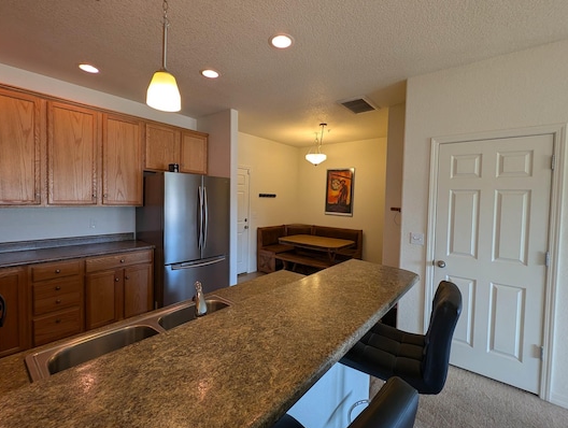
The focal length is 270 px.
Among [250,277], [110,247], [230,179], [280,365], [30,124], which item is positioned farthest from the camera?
[250,277]

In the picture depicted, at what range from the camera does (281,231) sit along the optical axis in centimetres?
595

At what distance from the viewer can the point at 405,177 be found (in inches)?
105

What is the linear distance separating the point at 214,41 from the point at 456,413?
3343 millimetres

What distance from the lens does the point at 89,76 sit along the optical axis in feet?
9.10

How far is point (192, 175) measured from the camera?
3141mm

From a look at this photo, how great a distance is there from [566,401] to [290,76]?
3.48m

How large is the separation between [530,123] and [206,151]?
359 cm

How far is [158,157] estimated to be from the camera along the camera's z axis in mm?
3400

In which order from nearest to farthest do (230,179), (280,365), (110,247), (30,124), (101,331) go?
(280,365), (101,331), (30,124), (110,247), (230,179)

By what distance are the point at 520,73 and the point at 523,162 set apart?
0.70 metres

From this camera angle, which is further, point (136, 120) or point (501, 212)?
point (136, 120)

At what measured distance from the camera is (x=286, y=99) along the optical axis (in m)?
3.27

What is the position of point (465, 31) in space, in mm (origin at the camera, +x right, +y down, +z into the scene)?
(1288, -1297, 1874)

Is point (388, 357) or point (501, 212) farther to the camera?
point (501, 212)

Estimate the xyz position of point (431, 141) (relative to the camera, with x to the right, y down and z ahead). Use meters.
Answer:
(1.38, -0.68, 2.48)

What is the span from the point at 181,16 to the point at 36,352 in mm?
2069

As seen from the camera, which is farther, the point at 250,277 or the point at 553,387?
the point at 250,277

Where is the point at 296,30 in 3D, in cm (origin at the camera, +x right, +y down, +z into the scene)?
(9, -134, 193)

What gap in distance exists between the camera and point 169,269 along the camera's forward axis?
3028mm

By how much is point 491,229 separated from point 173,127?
366 cm

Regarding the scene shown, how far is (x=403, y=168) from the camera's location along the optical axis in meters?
2.66

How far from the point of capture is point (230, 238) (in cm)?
371
